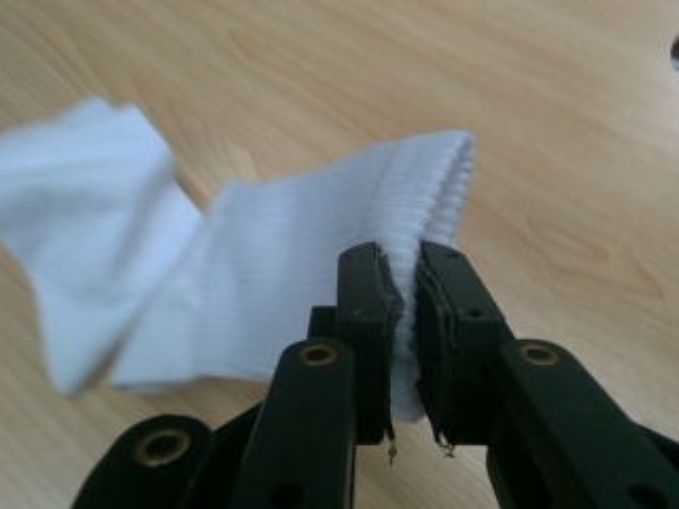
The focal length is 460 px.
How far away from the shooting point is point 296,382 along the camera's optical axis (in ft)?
0.21

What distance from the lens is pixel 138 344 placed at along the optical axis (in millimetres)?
191

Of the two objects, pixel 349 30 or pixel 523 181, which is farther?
pixel 349 30

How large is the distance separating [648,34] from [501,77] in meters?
0.08

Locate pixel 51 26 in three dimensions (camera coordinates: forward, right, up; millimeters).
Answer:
(283, -173, 138)

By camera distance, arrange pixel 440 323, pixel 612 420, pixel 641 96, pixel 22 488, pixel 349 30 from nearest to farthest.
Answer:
1. pixel 612 420
2. pixel 440 323
3. pixel 22 488
4. pixel 641 96
5. pixel 349 30

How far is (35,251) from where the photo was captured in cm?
20.2

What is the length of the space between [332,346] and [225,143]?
0.19 metres

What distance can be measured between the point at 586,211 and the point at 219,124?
183mm

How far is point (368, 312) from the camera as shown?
3.08 inches

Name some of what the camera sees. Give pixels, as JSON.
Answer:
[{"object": "white sock", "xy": [259, 278]}]

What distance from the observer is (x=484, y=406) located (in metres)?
0.08

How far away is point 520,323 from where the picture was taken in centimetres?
18.6

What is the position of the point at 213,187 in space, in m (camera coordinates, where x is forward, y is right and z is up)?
(0.227, -0.061, 0.033)

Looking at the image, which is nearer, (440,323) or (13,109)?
(440,323)

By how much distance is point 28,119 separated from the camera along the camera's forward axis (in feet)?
0.84

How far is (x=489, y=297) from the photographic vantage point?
0.08 m

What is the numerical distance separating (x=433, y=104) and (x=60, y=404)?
21.7 centimetres
